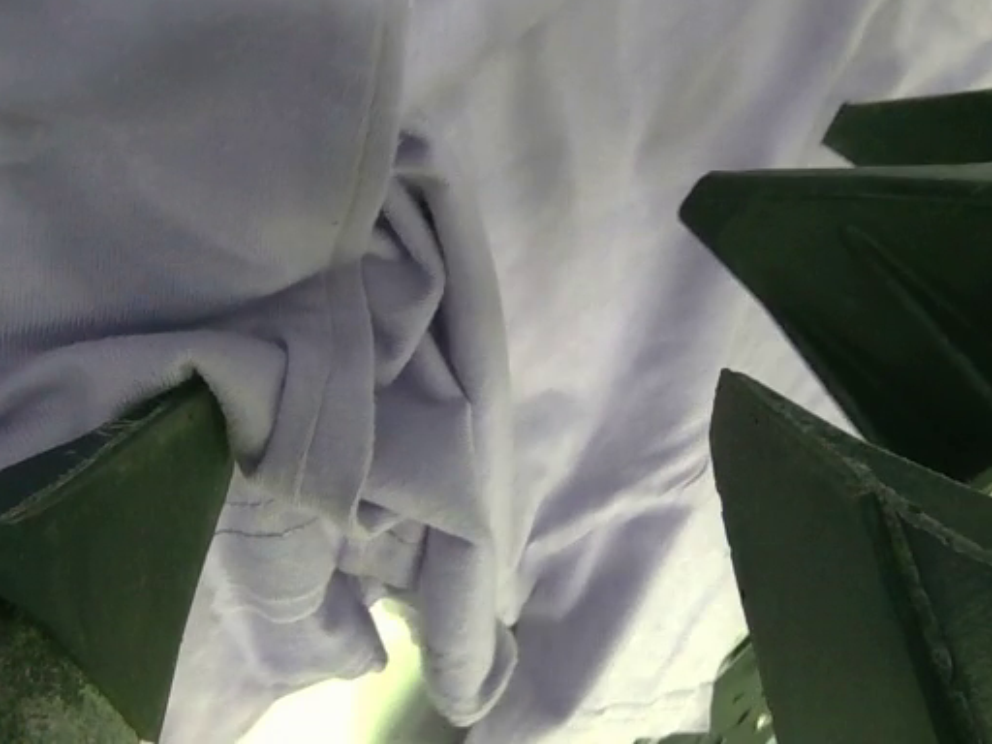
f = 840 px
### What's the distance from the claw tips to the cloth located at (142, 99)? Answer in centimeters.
The fingertips are 7.1 centimeters from the cloth.

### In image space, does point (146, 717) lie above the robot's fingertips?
No.

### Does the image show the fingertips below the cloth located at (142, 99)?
Yes.

